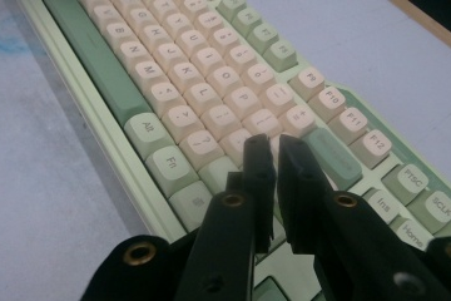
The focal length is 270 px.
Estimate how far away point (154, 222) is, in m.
0.122
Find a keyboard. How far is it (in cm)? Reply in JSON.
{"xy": [188, 78], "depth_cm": 15.9}
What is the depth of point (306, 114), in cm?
15.8
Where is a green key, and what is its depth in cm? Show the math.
Pixel: (338, 164)
Edge pixels: (313, 132), (353, 182)
Size in pixels = √((353 - 313)² + (182 - 132)²) = 64 px
Actual size ≈ 3.4 cm
Distance = focal length × actual size / size in pixels = 270 × 3.4 / 64 = 14.3 cm
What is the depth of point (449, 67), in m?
0.304
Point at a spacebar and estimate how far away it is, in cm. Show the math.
Pixel: (122, 95)
Edge pixels: (84, 64), (109, 47)
Size in pixels = √((109 - 84)² + (64 - 47)²) = 30 px
Actual size ≈ 1.7 cm
Distance = focal length × actual size / size in pixels = 270 × 1.7 / 30 = 15.3 cm
